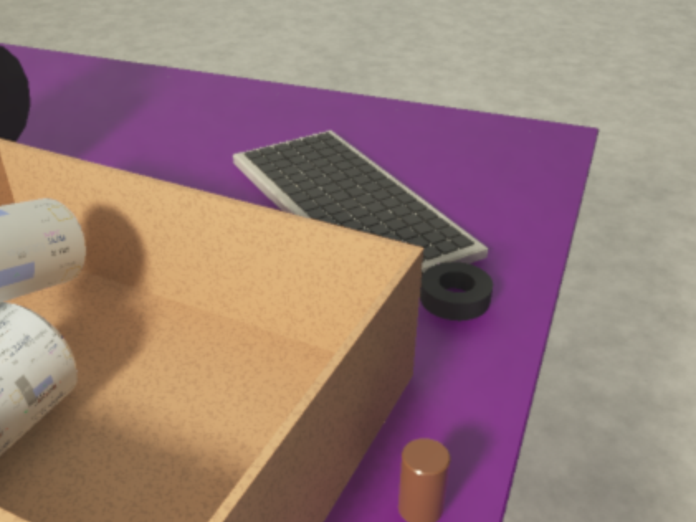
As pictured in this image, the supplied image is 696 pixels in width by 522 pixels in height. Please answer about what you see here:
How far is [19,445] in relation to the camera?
0.53 metres

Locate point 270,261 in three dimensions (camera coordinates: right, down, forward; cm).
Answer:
(-6.1, 0.1, 59.5)

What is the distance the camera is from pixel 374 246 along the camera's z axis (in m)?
0.54

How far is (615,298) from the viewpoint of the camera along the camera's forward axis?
69.66 inches

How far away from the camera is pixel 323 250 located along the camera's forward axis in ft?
1.85

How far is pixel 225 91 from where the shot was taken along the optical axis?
1.07m

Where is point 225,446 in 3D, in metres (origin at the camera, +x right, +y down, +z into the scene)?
(-0.087, 0.132, 0.530)

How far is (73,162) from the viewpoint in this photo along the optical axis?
63.6 cm

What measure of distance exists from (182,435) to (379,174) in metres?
0.40

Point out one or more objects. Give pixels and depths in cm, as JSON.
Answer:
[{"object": "cylinder", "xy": [424, 481], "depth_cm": 45.4}]

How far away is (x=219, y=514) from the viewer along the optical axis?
34.3cm

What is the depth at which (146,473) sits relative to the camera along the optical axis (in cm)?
50.9

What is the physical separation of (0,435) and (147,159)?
1.573 ft
